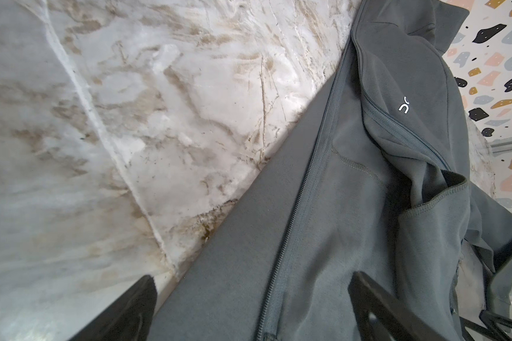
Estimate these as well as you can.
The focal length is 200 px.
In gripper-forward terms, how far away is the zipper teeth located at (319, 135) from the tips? 0.151 m
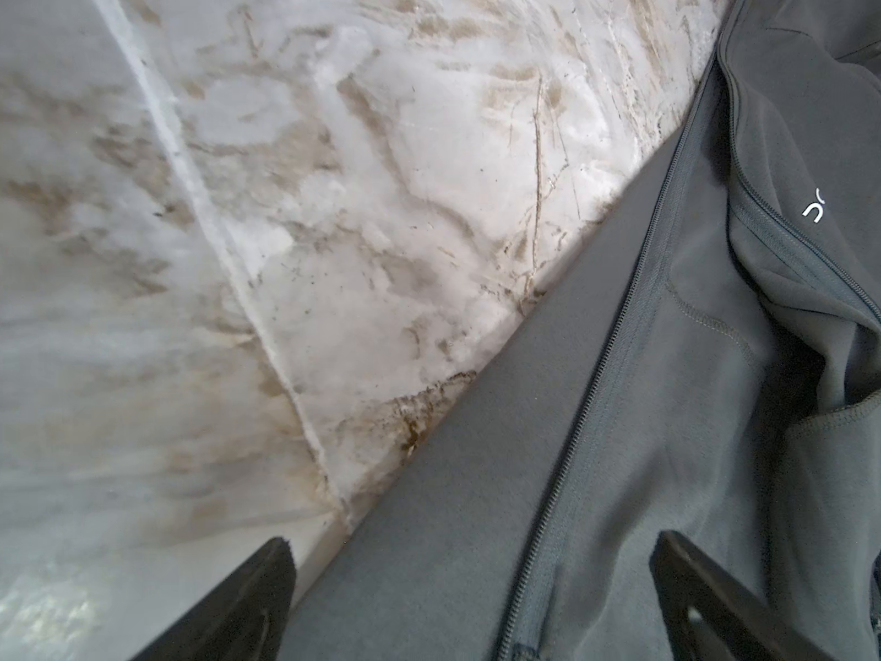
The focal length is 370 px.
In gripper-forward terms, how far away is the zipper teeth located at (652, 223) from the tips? 0.151 m
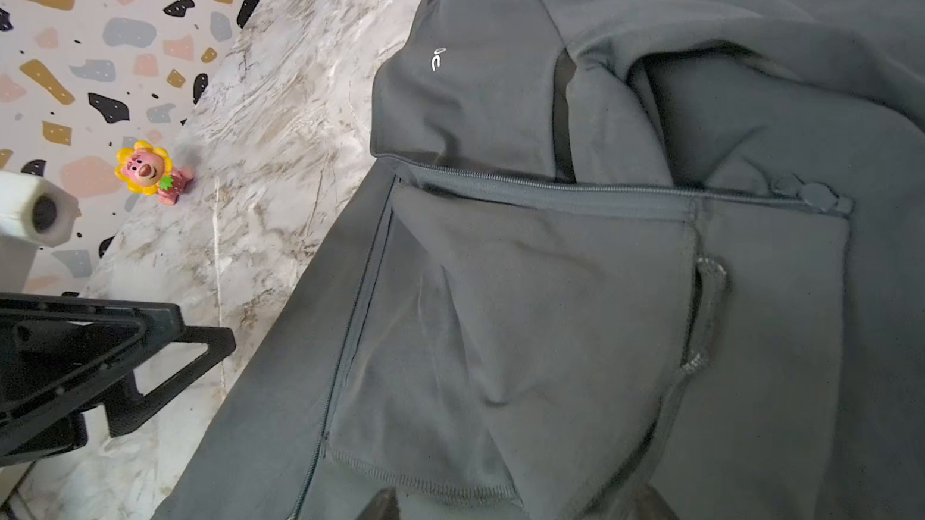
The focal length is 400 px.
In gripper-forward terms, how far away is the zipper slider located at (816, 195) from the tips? 0.121 m
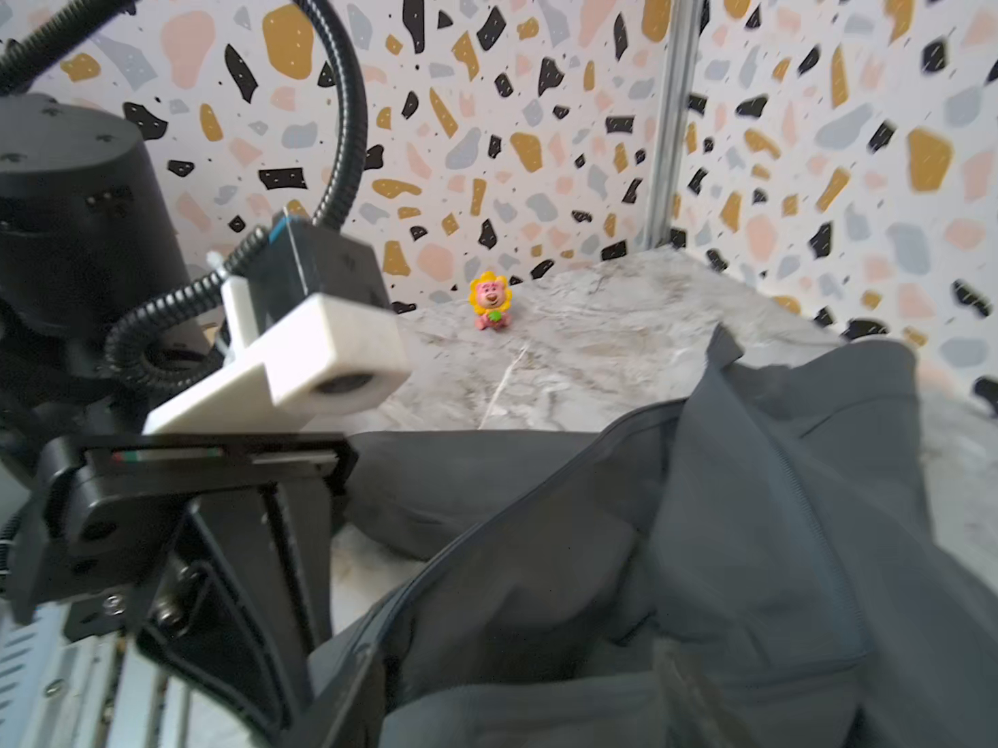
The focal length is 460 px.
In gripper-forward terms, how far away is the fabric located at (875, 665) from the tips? 0.088 m
